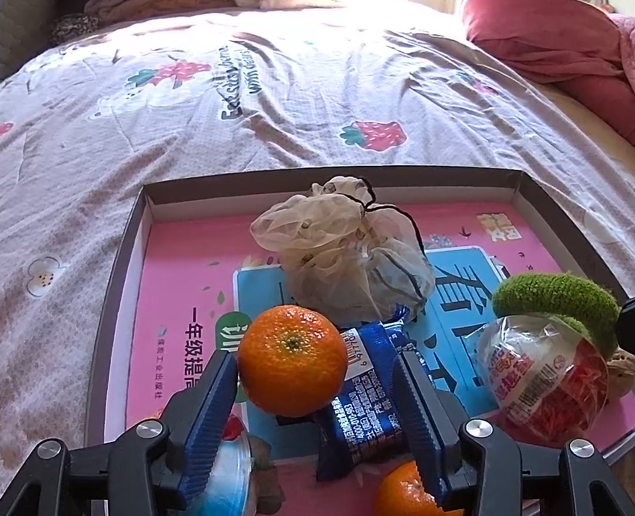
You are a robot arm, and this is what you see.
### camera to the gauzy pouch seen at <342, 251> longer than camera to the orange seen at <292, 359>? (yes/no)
yes

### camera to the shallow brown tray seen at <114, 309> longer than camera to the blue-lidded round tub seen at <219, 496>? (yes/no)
yes

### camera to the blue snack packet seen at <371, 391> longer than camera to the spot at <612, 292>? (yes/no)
no

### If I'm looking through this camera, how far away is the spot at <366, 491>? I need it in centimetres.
12.7 cm

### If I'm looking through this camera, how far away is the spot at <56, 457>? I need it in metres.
0.057 m

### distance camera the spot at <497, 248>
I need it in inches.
9.3 in

